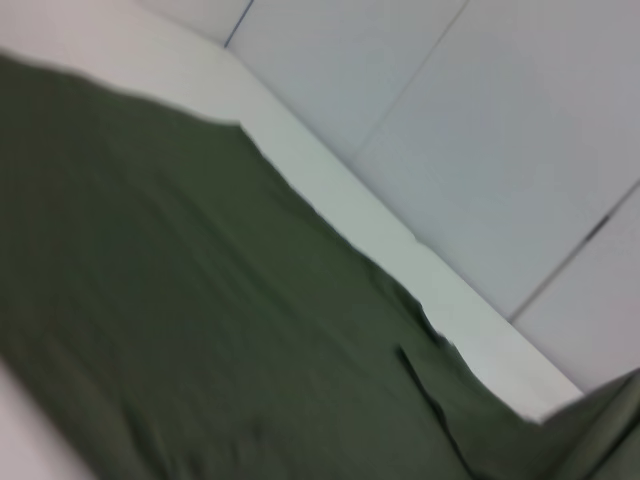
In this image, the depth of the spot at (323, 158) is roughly 102 cm.
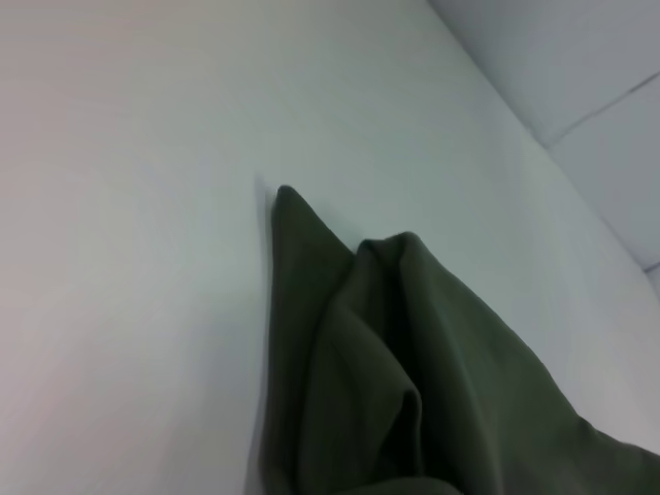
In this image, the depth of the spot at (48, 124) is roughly 21 cm.
